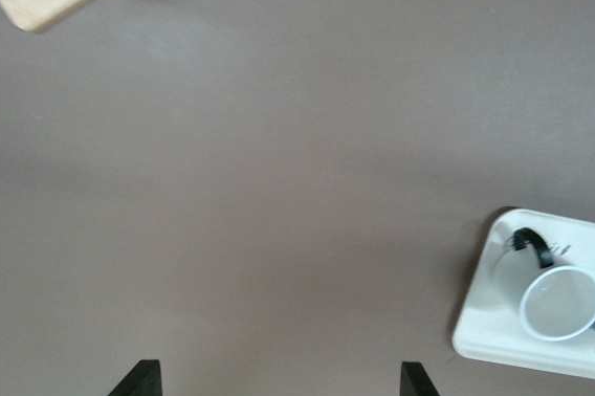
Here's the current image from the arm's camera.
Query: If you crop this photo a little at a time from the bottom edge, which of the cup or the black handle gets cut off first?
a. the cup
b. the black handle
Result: a. the cup
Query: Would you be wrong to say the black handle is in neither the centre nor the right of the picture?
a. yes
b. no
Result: a. yes
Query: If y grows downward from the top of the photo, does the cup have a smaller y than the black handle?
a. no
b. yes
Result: a. no
